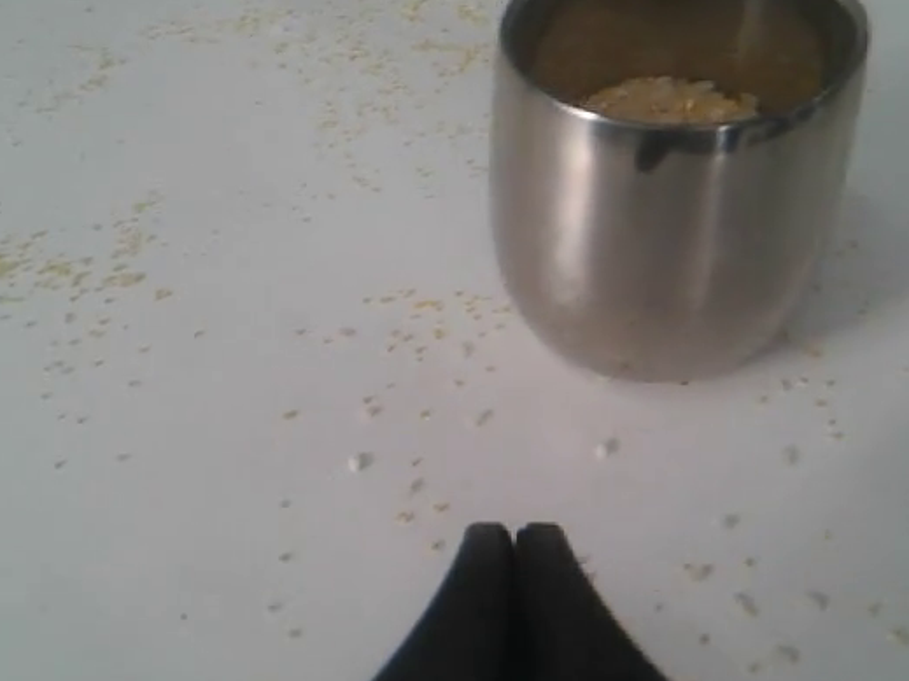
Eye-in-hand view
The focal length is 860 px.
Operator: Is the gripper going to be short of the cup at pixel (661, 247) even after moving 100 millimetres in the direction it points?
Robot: No
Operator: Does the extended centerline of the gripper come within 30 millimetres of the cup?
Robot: No
